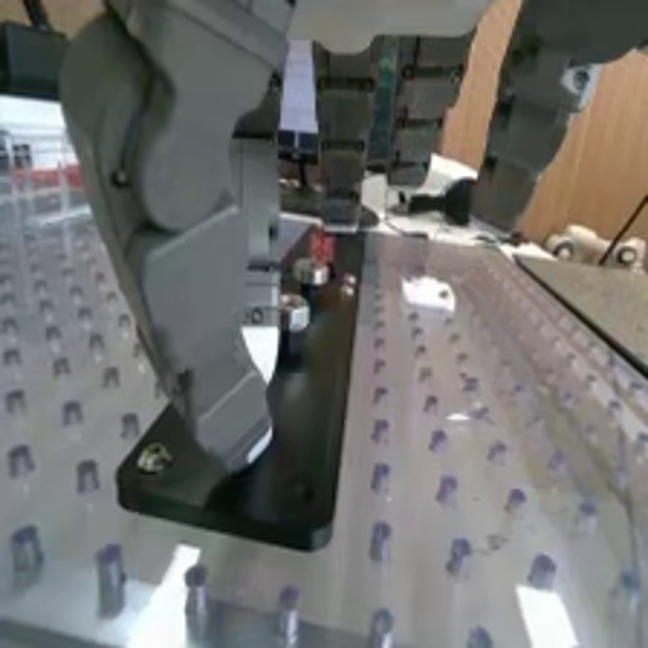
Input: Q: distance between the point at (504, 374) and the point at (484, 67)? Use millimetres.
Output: 2579 millimetres
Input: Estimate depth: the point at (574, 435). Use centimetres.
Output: 18.1 centimetres
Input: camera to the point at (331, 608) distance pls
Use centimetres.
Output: 10.3 centimetres
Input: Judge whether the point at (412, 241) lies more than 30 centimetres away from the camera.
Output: yes
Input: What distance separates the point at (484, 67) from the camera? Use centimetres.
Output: 236.1 centimetres
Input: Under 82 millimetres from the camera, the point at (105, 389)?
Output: no
